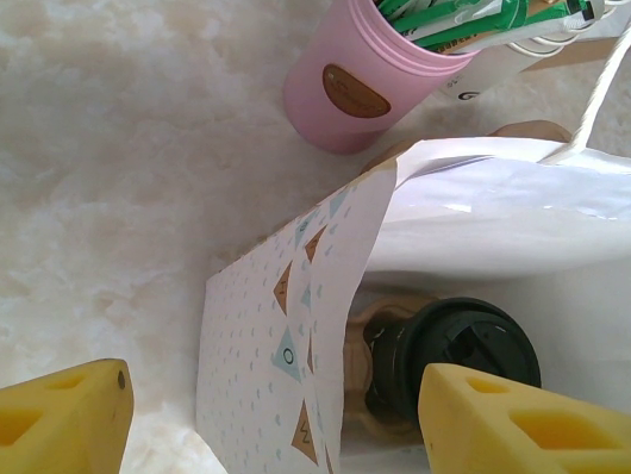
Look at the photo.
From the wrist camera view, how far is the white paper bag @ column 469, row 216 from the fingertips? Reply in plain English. Measured from the fingertips, the white paper bag is 13.3 cm away.
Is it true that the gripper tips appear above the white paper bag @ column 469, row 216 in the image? No.
